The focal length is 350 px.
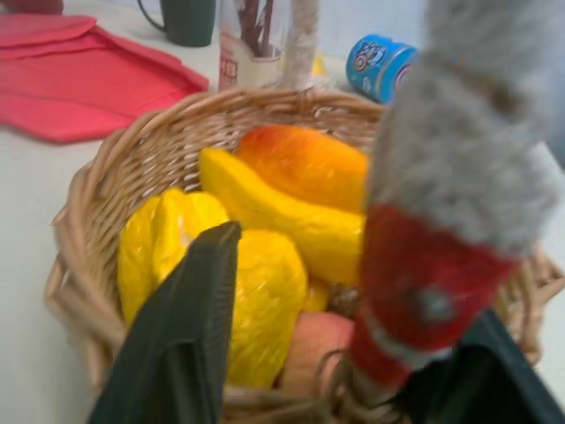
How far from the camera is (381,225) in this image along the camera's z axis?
0.216ft

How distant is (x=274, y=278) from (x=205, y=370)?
0.254 ft

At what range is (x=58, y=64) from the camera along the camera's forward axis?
15.86 inches

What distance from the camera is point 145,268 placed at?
14.4 centimetres

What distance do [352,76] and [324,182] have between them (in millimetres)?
357

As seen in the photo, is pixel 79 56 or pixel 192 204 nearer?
pixel 192 204

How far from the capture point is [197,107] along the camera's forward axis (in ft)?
0.678

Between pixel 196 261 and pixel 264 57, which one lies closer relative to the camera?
pixel 196 261

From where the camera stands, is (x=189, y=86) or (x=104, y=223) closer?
(x=104, y=223)

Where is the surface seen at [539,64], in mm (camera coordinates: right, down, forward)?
(35, -20, 46)

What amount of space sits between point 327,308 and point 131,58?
1.357 ft

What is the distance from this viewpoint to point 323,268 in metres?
0.169

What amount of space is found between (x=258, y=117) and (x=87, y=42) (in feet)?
1.153

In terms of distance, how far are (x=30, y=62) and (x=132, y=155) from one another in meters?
0.339

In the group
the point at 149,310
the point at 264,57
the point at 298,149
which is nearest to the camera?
the point at 149,310

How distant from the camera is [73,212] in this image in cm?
12.5

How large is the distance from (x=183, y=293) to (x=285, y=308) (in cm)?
7.8

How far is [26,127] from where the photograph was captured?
294mm

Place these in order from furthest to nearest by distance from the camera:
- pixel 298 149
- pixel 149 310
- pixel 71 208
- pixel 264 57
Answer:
pixel 264 57
pixel 298 149
pixel 71 208
pixel 149 310

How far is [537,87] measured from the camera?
0.154ft

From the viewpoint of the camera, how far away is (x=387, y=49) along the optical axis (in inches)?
17.24

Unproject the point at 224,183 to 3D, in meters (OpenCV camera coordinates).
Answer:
(-0.029, -0.015, 0.189)

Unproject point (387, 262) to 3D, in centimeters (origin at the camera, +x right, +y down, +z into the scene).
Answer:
(2.0, 1.0, 6.5)
